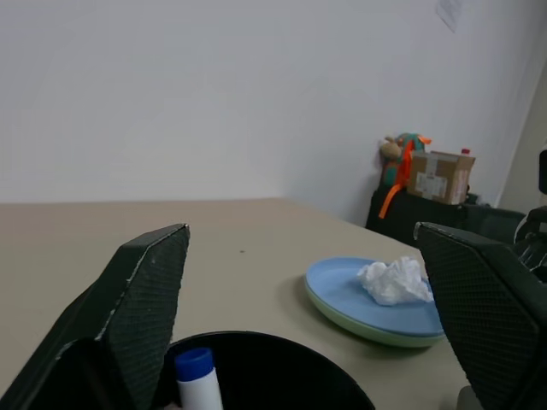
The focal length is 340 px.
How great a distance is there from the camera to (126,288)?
0.063 metres

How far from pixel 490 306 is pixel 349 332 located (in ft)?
0.994

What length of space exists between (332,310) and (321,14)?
0.817 meters

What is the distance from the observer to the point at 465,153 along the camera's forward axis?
1012 millimetres

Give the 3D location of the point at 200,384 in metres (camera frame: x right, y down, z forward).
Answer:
(-0.041, 0.100, 0.186)

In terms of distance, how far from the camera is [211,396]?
188 mm

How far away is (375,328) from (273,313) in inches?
4.07

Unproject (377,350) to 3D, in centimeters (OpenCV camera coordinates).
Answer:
(10.0, 14.0, 32.4)

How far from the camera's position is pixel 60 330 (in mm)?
57

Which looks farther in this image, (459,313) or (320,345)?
(320,345)

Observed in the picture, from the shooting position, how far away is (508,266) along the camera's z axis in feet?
0.223

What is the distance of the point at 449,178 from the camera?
970 millimetres

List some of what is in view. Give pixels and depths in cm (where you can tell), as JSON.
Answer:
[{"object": "plates", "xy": [359, 310]}, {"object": "crumpled white tissue", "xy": [393, 280], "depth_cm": 40.1}]

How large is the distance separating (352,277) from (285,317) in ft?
0.505

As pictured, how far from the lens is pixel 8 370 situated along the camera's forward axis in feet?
0.704

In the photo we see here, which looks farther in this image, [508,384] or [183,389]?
[183,389]

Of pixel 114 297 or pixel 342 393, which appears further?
pixel 342 393

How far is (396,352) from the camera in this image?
32.6 centimetres
